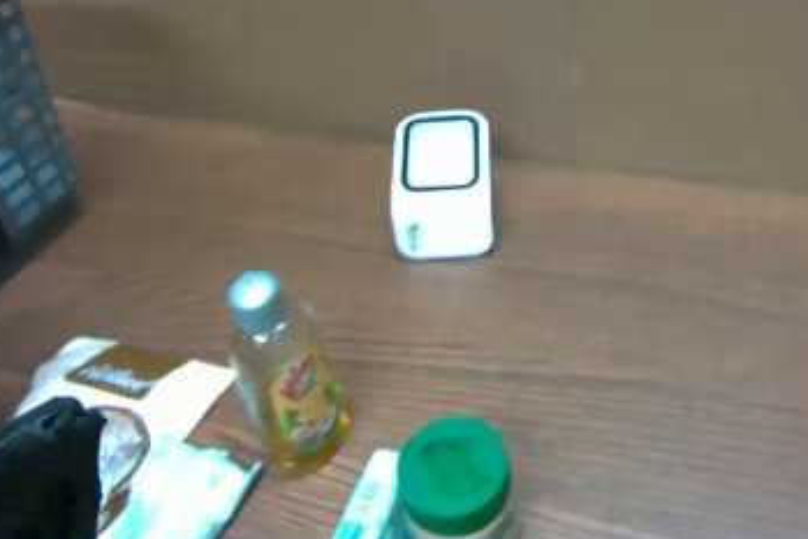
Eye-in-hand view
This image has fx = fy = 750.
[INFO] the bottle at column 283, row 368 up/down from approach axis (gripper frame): down 24.2 centimetres
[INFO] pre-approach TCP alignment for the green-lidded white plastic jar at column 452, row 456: left 2.7 centimetres; down 26.9 centimetres
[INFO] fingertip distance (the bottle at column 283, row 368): 41.3 centimetres
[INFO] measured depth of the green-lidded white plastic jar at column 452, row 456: 44.3 centimetres
